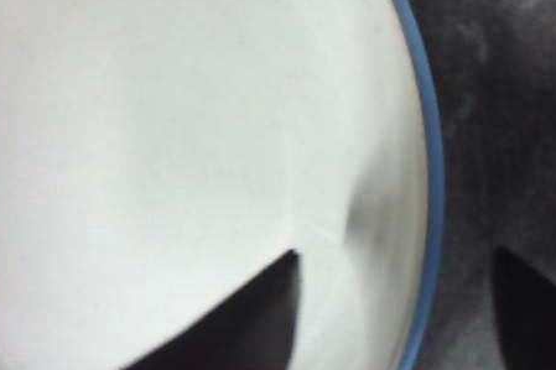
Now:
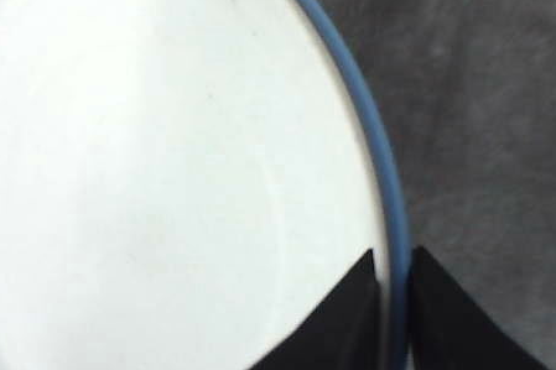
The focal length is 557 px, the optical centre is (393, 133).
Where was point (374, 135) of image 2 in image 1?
moved
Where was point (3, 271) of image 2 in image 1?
out of view
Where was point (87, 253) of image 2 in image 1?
out of view
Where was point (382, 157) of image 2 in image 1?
moved
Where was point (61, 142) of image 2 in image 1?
out of view
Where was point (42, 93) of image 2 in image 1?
out of view
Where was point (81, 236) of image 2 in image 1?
out of view
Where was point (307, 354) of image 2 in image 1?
on the gripper
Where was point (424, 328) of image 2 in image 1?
on the gripper
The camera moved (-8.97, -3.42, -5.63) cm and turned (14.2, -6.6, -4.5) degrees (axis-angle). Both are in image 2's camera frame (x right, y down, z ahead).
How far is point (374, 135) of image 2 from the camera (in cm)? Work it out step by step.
Match in image 1: it moved, so can't triangulate
Depth ≈ 11.8 cm
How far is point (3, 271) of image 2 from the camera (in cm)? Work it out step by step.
Match in image 1: out of view, so can't triangulate
Depth ≈ 19.2 cm
